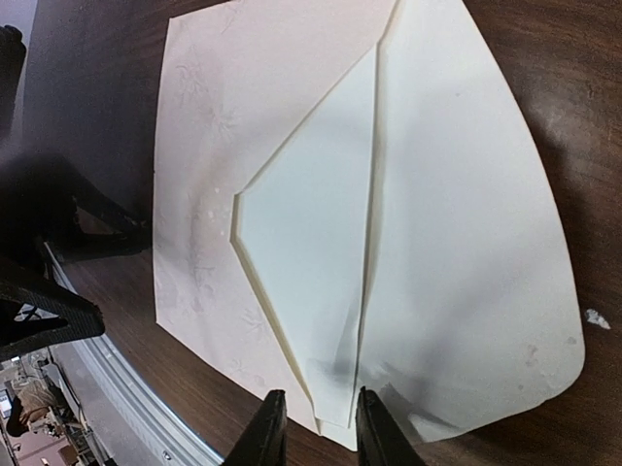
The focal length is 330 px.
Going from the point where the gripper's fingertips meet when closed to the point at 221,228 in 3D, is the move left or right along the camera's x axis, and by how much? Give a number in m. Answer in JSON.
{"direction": "left", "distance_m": 0.038}

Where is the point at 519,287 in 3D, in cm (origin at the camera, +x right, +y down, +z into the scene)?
(5.0, 1.4, 6.9)

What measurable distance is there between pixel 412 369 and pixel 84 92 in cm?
27.5

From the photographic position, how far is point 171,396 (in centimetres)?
19.3

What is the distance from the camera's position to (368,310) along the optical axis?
0.095 meters

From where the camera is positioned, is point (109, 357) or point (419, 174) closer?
point (419, 174)

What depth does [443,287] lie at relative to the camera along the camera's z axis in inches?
3.17

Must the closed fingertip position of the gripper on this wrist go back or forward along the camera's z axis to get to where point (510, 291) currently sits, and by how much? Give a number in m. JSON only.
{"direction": "back", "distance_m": 0.021}

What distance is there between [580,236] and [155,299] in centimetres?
19.3

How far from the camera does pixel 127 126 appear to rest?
6.21 inches

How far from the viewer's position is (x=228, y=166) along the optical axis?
0.116 metres

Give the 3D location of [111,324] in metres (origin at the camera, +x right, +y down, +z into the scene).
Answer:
(-0.172, 0.079, 0.234)

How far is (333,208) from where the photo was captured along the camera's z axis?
0.095 metres

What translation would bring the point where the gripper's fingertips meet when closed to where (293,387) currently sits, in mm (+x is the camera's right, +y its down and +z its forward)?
(-11, 8, 29)

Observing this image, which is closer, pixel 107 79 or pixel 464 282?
pixel 464 282

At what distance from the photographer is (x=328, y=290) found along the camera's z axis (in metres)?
0.102

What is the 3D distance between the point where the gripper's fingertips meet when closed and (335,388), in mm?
17

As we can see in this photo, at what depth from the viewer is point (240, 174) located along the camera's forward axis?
0.373 feet

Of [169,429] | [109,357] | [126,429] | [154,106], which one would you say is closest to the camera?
[154,106]

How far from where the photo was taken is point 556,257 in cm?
6.3

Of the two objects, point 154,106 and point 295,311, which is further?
point 154,106

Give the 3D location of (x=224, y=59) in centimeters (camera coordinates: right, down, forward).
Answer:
(-3.4, -6.4, 10.9)

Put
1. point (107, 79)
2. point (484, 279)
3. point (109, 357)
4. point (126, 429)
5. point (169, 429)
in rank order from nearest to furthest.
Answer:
point (484, 279) → point (107, 79) → point (169, 429) → point (109, 357) → point (126, 429)

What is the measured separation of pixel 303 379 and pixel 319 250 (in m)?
0.053

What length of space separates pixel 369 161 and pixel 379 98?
0.057ft

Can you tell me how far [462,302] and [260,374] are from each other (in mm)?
91
